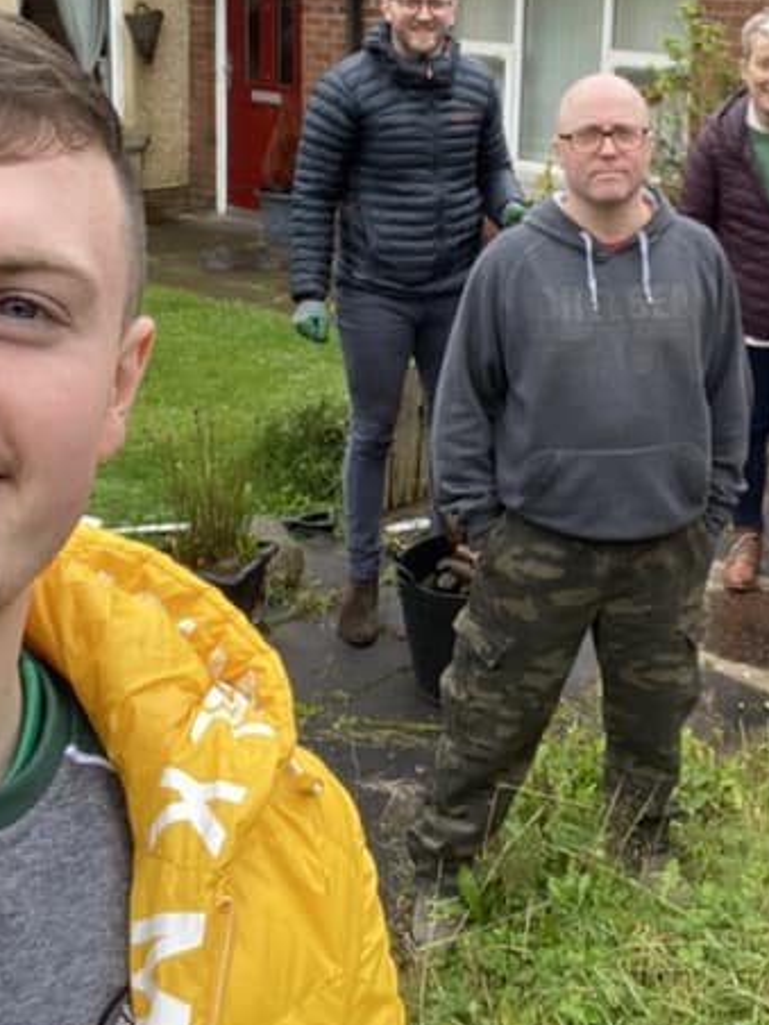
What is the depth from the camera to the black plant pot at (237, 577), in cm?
423.8
